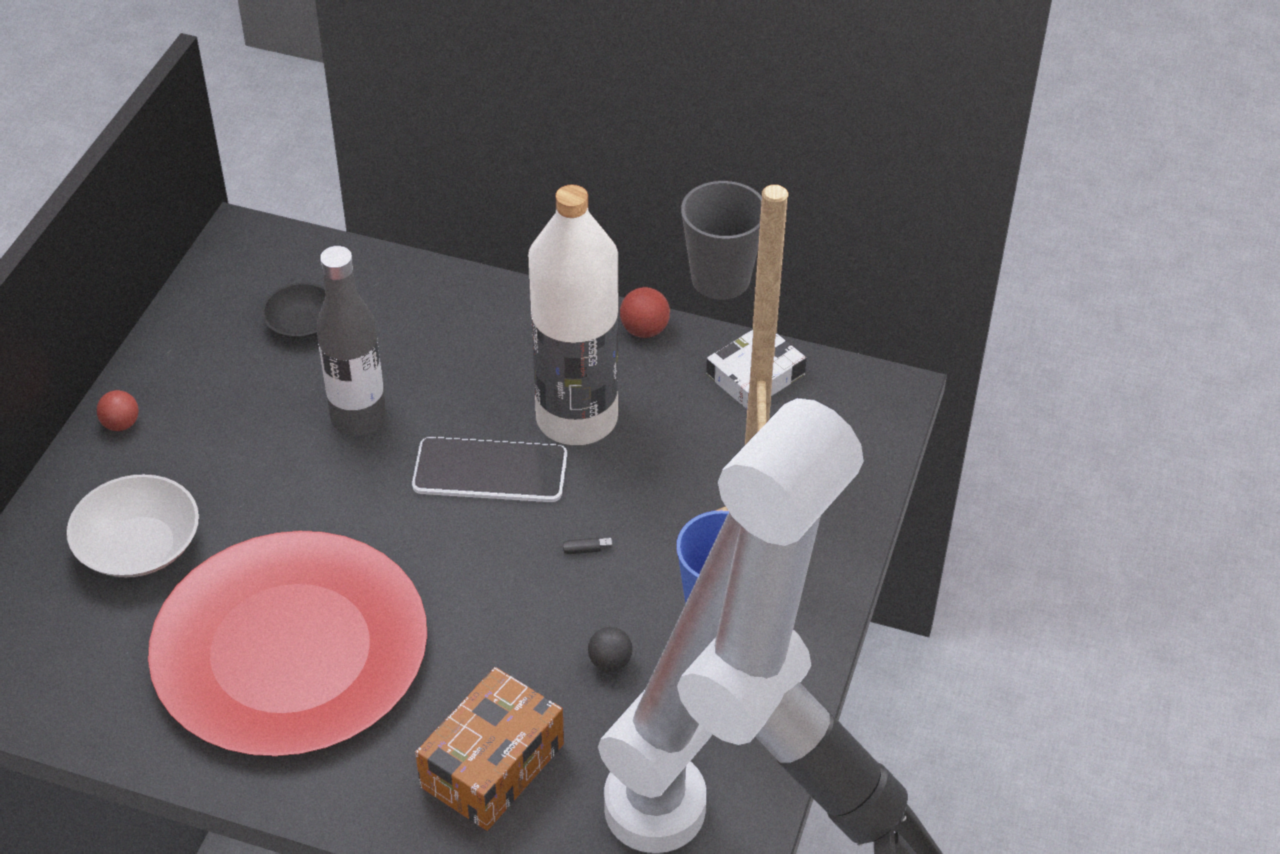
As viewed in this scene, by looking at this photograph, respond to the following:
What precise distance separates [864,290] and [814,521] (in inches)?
49.72

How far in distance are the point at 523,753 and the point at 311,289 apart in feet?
2.269

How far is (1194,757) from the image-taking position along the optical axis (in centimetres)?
294.5

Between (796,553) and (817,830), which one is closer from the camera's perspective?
(796,553)

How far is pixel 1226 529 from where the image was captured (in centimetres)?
323.4

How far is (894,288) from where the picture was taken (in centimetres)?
259.6

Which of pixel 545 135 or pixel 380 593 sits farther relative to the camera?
pixel 545 135

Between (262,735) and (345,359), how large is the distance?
403mm

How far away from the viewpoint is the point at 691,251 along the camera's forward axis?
1.931 m

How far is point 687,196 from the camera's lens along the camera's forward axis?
1.928 meters

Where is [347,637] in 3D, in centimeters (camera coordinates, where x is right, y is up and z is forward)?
(-28.4, -20.5, 197.0)

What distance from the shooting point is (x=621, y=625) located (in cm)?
198.7

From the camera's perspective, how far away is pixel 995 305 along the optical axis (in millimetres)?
3573

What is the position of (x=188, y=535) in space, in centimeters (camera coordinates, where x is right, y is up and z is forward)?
(-45.3, -10.9, 203.2)

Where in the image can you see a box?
(737, 361)

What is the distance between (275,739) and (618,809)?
1.085 ft

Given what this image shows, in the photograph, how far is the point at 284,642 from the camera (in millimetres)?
1966

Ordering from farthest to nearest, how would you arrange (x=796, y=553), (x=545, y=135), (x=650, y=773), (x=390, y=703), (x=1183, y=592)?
(x=1183, y=592) → (x=545, y=135) → (x=390, y=703) → (x=650, y=773) → (x=796, y=553)
